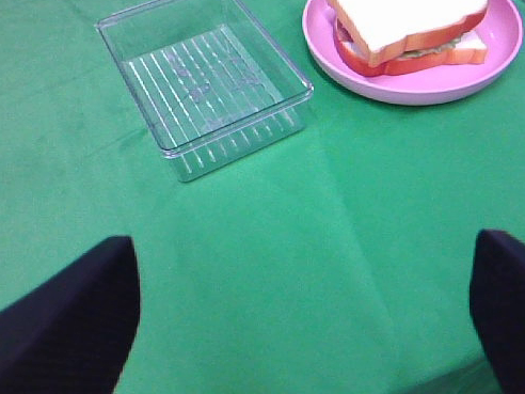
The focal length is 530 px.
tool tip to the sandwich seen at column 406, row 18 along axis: 38 cm.
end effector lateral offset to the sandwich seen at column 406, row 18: 10 cm right.
